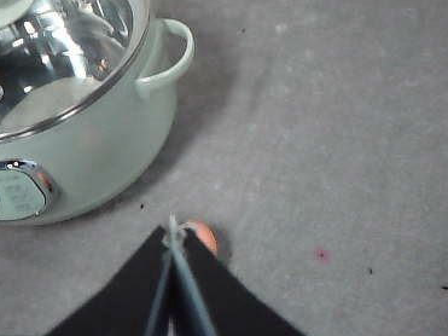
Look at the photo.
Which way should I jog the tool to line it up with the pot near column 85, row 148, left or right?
Left.

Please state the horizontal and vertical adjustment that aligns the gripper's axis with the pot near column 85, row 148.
3 inches to the left and 3 inches down.

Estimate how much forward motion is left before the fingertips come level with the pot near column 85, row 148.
Approximately 10 inches.

